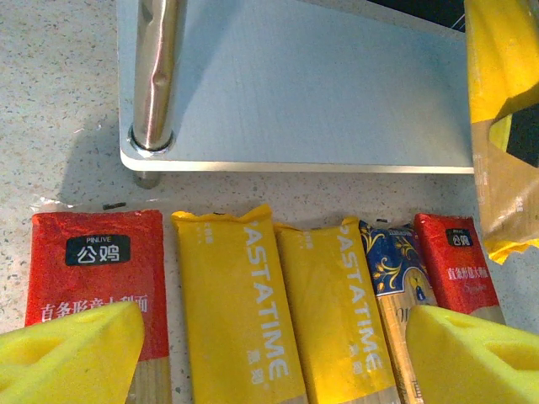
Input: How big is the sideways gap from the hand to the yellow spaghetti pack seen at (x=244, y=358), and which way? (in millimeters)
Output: To be in line with the yellow spaghetti pack seen at (x=244, y=358), the fingertips should slide 21 millimeters left.
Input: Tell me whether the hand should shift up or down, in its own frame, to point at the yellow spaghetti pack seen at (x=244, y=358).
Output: To aim directly at the yellow spaghetti pack seen at (x=244, y=358), the end effector must shift, in its own frame, down.
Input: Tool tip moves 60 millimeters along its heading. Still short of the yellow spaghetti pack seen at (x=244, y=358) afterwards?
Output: yes
